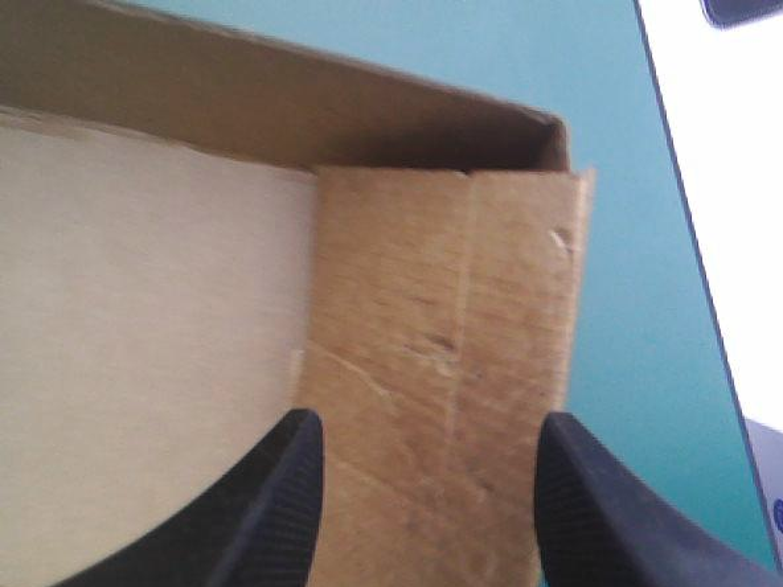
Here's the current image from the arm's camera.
Query: How far in front of the end effector tip, along its axis, is the box located at (254,225)? Use a full sentence.
Result: In the gripper's forward direction, the gap from the tips to the box located at (254,225) measures 5.1 in.
Query: What lateral offset separates the box located at (254,225) from the gripper's fingertips? Use a full sentence.
Result: The TCP must translate sideways to align with the box located at (254,225), by 2.5 in to the left.
Query: In the wrist image, what vertical offset does the box located at (254,225) have from the end effector's pointing axis? Use a full sentence.
Result: The up/down offset of the box located at (254,225) from the tool axis, in the gripper frame, is 0.4 in up.
